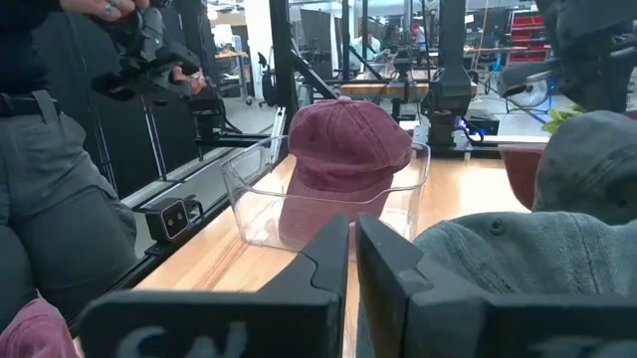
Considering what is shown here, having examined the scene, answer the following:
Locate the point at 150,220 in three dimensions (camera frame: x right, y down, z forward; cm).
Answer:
(-21.6, 5.3, 42.0)

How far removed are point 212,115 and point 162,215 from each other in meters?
0.488

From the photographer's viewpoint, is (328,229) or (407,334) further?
(328,229)

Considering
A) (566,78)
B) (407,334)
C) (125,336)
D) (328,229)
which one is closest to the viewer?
(125,336)

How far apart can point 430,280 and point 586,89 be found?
0.427 m

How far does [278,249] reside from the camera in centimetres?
43.2

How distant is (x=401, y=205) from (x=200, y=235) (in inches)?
11.55

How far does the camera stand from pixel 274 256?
417mm

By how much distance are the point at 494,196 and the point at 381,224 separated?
0.527 m

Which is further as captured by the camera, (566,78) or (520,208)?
(520,208)

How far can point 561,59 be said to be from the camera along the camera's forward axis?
0.359 meters

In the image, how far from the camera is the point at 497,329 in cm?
3.5

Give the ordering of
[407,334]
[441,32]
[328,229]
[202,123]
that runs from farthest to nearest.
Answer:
[202,123], [441,32], [328,229], [407,334]

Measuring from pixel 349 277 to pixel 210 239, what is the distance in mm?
218

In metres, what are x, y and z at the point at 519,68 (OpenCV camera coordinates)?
(0.238, -0.131, 0.372)

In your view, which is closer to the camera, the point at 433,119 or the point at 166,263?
the point at 166,263

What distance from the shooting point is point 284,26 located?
2.368 ft

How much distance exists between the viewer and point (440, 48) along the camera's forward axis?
2.138ft

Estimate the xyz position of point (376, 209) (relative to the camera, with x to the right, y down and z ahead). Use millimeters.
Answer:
(69, 33, 361)

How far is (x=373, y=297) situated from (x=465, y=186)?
22.09 inches

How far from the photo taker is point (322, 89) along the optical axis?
781 millimetres

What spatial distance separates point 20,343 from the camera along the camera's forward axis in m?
0.211

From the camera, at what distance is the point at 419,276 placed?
6.4cm
